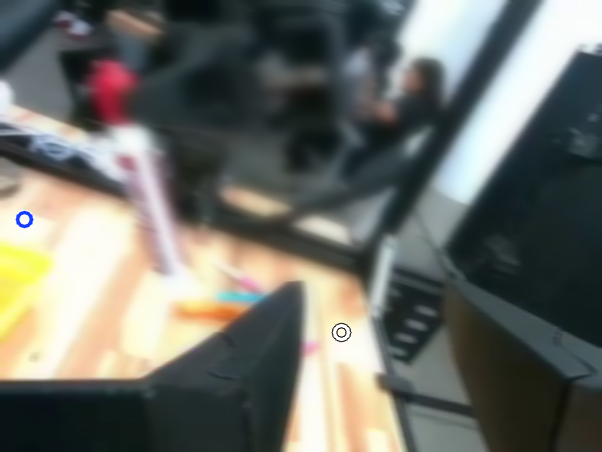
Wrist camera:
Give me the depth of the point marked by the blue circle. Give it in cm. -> It's about 57 cm away.
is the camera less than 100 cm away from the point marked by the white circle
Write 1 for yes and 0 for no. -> 1
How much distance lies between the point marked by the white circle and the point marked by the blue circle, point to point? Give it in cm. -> Around 47 cm.
